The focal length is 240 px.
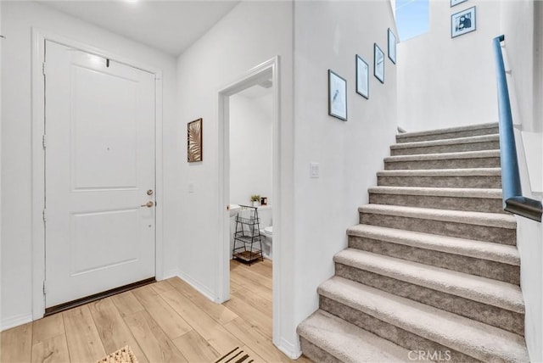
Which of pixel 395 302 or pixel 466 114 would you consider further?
pixel 466 114

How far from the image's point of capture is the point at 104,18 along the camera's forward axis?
87.7 inches

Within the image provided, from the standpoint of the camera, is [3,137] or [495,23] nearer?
[3,137]

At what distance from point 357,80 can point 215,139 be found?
4.86ft

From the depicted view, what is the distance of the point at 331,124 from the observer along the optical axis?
192 cm

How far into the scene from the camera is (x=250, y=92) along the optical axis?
375 cm

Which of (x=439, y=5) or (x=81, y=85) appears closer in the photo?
(x=81, y=85)

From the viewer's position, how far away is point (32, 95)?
6.51 ft

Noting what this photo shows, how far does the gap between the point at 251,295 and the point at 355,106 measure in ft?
6.97

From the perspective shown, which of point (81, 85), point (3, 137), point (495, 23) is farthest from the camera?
point (495, 23)

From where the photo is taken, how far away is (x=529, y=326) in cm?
108

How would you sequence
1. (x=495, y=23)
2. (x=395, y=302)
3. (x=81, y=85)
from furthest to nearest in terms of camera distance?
1. (x=495, y=23)
2. (x=81, y=85)
3. (x=395, y=302)

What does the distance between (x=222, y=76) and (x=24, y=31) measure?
1624 mm

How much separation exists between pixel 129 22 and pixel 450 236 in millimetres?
3391

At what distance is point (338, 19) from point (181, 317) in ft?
9.51

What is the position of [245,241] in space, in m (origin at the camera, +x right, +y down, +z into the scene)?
(-0.39, 0.90, 3.57)

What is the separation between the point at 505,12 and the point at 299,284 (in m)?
2.49

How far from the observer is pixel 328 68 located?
1.89 meters

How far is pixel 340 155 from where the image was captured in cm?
204

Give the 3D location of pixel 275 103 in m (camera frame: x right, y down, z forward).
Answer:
(0.03, -0.56, 1.69)

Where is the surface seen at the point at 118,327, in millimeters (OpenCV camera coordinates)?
(-1210, 1157, 1873)

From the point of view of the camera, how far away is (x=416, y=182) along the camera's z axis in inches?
94.0

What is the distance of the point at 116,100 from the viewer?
244 centimetres
